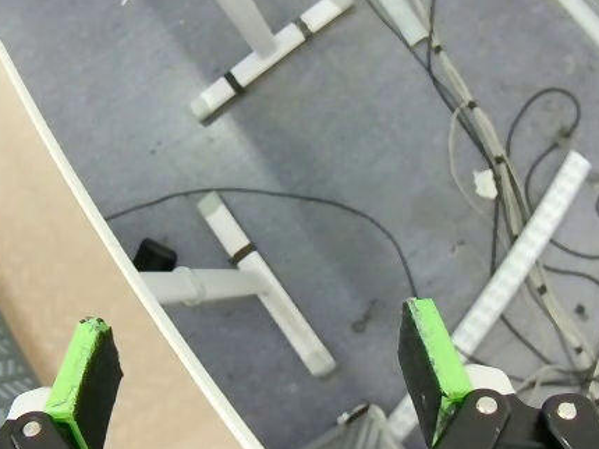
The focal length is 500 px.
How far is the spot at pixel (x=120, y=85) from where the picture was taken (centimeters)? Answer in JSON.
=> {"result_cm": 134.7}
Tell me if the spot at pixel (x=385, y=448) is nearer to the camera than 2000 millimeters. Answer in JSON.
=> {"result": true}
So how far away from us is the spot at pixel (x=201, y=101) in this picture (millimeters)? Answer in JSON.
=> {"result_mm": 1262}
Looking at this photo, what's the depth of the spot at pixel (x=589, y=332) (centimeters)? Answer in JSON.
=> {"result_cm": 103.1}
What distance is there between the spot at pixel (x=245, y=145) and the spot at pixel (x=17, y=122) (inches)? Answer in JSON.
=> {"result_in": 35.6}
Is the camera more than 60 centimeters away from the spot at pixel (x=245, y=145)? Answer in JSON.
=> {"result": true}
